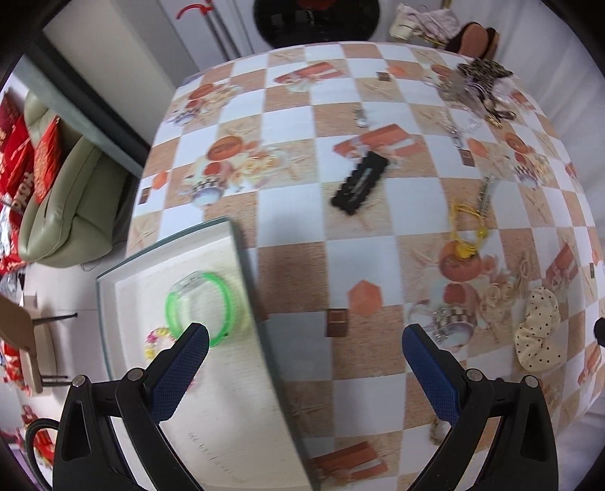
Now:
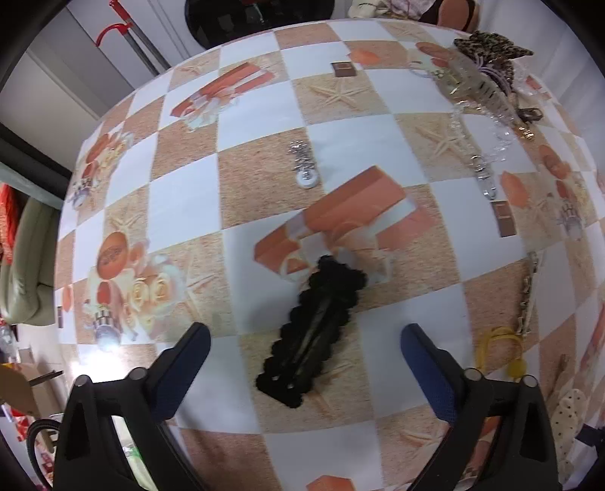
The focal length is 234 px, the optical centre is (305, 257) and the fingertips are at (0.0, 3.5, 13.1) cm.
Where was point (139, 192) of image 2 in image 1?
[254, 117]
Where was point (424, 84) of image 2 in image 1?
[429, 90]
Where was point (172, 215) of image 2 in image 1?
[282, 129]
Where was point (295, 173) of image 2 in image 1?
[355, 120]
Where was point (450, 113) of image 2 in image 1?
[442, 106]
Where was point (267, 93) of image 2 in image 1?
[339, 82]
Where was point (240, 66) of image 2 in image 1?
[321, 63]
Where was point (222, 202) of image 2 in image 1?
[315, 127]
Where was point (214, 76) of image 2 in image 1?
[303, 65]
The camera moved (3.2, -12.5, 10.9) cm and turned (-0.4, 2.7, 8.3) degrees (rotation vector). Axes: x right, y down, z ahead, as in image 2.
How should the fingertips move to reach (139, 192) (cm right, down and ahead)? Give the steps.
In image 1: (254, 117)
Lens distortion: too large to triangulate
Depth by eye: about 15.6 cm
Right of the camera: about -14.0 cm
Down from the camera: about -5.5 cm
From the fingertips = (right, down, depth) - fingertips = (-14.0, -5.5, 15.6) - (0.0, 3.5, 13.1) = (-14.0, -9.0, 2.5) cm
Between the fingers? no
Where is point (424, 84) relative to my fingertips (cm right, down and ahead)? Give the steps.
In image 1: (429, 90)
Lens distortion: too large to triangulate
Depth by eye: about 14.6 cm
Right of the camera: about 10.7 cm
Down from the camera: about -15.7 cm
From the fingertips = (right, down, depth) - fingertips = (10.7, -15.7, 14.6) - (0.0, 3.5, 13.1) = (10.7, -19.2, 1.5) cm
Between the fingers? no
